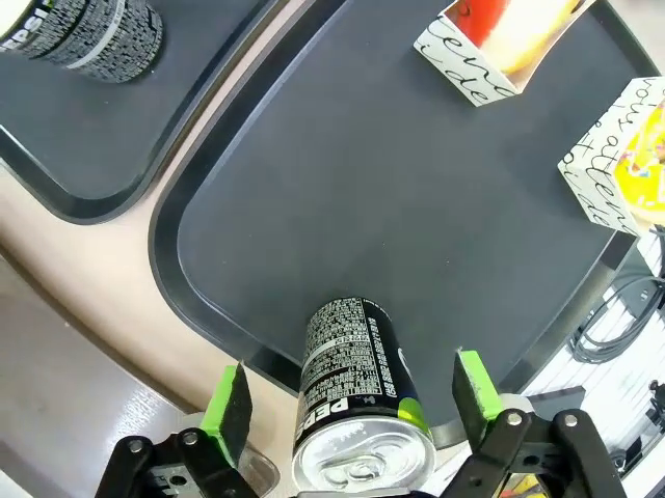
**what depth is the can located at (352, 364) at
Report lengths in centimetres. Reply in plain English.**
Along the camera's viewing axis, the can located at (352, 364) is 14.7 cm out.

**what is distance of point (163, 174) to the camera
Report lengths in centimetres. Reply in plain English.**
In camera coordinates, point (163, 174) has a depth of 20.0 cm.

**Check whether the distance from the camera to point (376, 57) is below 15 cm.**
no

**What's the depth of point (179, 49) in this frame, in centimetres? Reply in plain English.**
From the lens, point (179, 49) is about 17.6 cm away.

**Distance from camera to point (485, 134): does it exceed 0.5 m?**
no

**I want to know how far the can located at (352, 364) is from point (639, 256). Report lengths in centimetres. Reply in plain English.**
The distance from the can located at (352, 364) to point (639, 256) is 46.0 cm.

